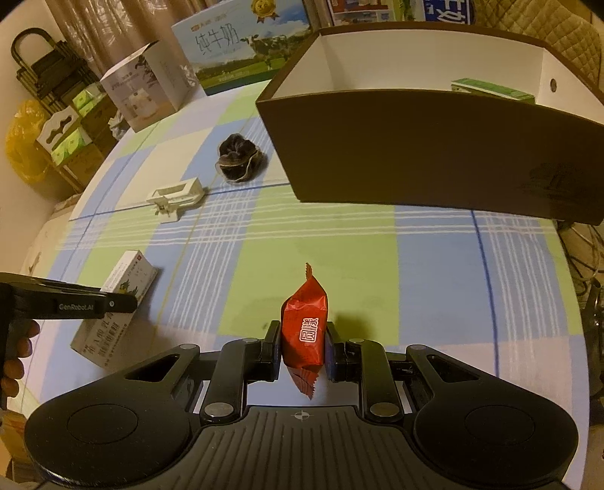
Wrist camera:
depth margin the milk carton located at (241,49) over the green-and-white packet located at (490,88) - 23.2 centimetres
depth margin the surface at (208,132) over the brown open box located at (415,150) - 24.8 centimetres
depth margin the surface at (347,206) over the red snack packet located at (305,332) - 14.0 centimetres
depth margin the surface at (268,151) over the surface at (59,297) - 21.1 centimetres
